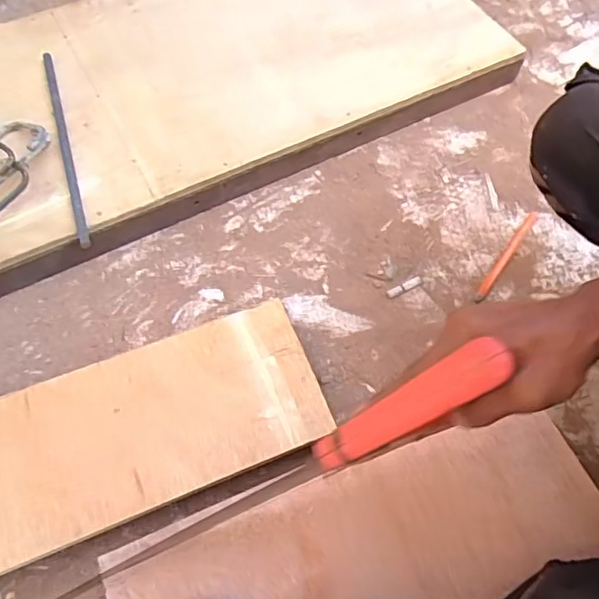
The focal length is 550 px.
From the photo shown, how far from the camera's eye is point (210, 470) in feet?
1.69

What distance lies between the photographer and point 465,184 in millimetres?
762

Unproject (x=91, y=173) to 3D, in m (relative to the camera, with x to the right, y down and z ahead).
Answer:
(-0.255, -0.155, 0.676)

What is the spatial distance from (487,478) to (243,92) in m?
0.57

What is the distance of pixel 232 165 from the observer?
0.69 meters

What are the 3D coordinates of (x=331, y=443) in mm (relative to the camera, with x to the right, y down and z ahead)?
(20, 89, 340)

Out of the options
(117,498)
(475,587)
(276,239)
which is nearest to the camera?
(475,587)

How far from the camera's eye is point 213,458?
1.706ft

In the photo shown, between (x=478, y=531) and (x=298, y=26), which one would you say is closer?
(x=478, y=531)

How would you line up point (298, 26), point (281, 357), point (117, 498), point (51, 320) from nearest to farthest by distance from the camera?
point (117, 498) < point (281, 357) < point (51, 320) < point (298, 26)

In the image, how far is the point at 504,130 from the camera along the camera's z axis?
32.22 inches

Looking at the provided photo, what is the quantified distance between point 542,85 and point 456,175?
0.24m

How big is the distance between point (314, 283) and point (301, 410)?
186 millimetres

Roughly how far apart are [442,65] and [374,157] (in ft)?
0.57

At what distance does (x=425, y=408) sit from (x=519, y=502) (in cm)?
21.6

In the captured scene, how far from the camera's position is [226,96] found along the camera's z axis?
0.75m

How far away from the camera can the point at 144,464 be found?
0.51 m

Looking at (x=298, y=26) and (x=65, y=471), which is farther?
(x=298, y=26)

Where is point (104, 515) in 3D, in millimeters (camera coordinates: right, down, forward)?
(-175, 194, 495)

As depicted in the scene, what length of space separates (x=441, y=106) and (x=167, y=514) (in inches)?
26.04

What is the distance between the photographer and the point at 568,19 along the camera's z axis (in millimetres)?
947

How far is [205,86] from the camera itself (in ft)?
2.46
